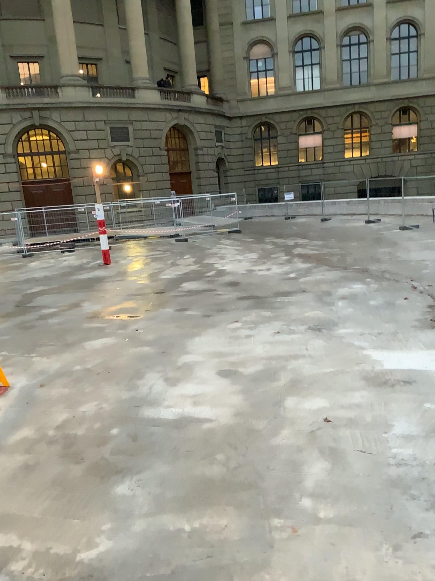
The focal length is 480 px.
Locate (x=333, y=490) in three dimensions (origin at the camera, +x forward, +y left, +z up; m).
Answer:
(3.36, -0.81, -1.44)

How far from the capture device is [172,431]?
14.1 ft

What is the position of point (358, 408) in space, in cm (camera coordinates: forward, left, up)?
(437, -129, -113)

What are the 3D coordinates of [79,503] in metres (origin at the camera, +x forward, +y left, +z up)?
(3.47, 0.99, -1.58)

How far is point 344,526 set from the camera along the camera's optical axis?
3.02 metres

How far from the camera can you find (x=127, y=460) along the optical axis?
3936mm

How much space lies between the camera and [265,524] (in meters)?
3.12

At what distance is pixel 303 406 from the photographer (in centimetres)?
450

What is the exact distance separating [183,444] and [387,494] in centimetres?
166

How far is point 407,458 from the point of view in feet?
11.9

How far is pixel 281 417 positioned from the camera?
14.3 ft

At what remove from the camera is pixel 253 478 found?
3.58 metres

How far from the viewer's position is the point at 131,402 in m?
4.91

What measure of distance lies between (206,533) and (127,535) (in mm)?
517
